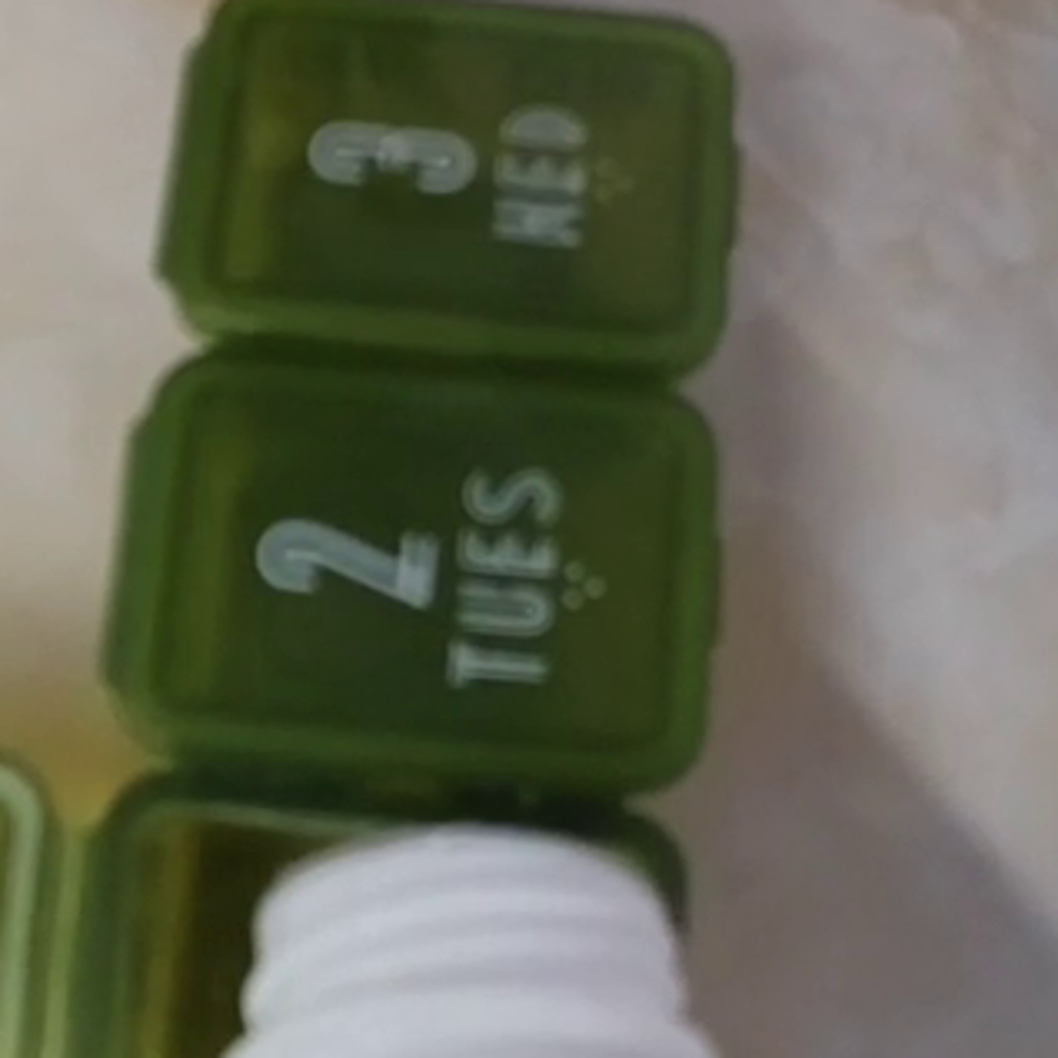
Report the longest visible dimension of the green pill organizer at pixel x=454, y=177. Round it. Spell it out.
four centimetres
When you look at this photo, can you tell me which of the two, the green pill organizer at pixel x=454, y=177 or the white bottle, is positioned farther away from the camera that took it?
the green pill organizer
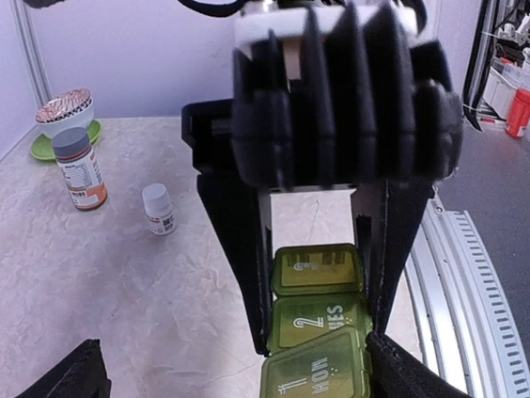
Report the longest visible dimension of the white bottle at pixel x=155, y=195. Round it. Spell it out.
six centimetres
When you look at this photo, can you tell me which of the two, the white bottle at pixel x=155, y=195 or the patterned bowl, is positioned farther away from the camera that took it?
the patterned bowl
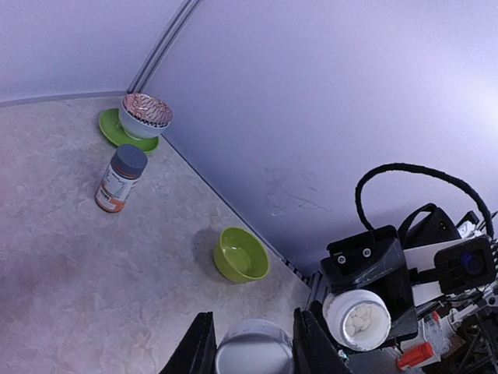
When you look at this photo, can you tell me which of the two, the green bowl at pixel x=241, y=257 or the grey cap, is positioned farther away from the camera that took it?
the green bowl
